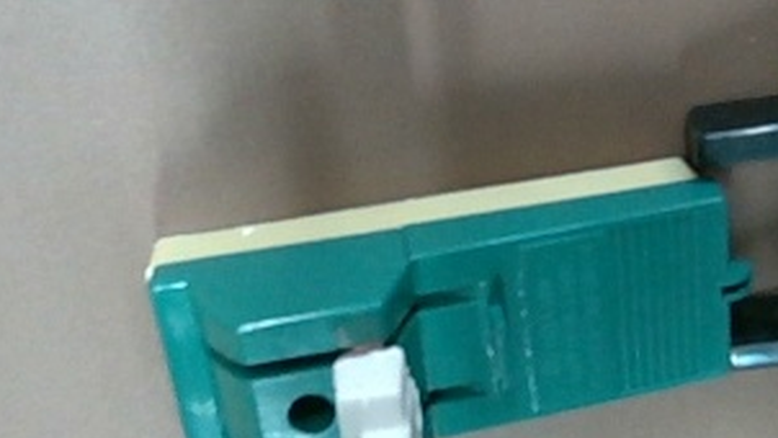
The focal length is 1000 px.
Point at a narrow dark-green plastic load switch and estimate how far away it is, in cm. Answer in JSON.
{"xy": [573, 292], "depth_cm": 20.4}
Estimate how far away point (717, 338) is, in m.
0.215
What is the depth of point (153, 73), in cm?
20.4
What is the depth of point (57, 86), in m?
0.202
